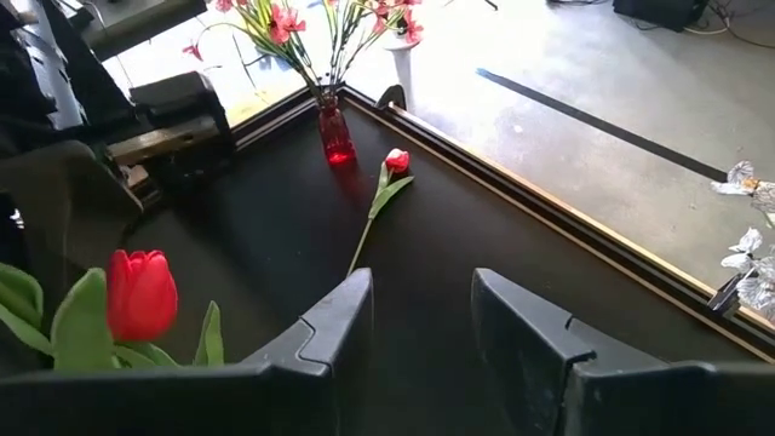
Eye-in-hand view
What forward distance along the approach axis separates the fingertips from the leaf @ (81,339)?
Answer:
25 mm
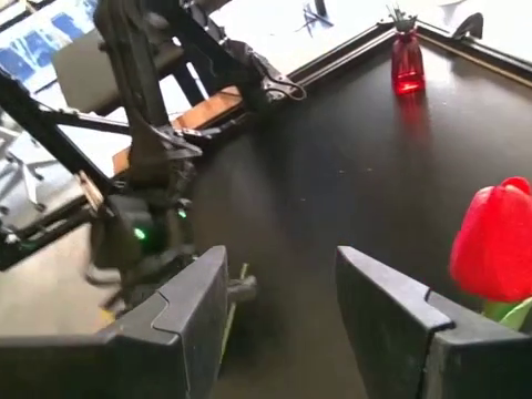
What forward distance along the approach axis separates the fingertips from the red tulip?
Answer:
16 mm
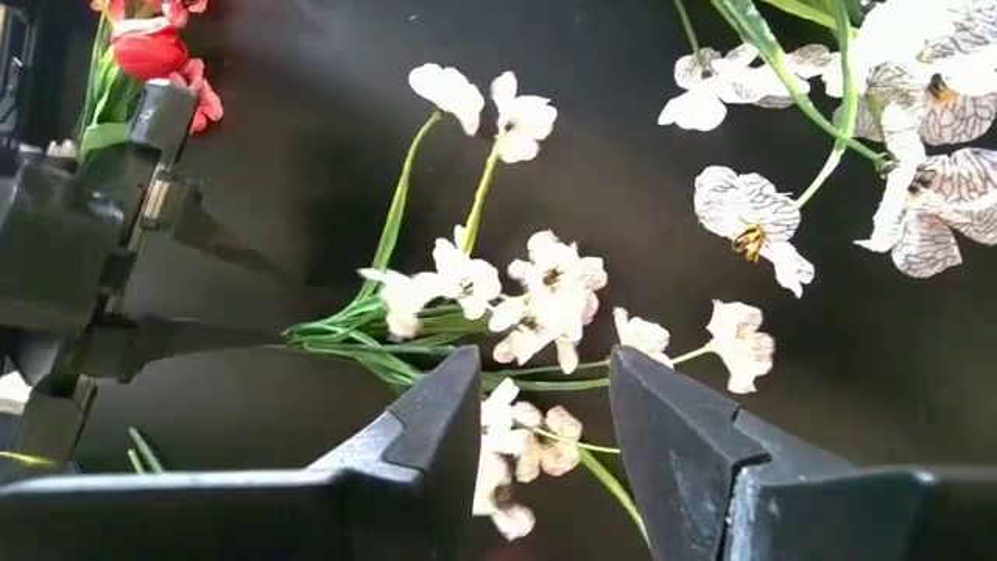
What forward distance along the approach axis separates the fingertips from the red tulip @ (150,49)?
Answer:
249 mm
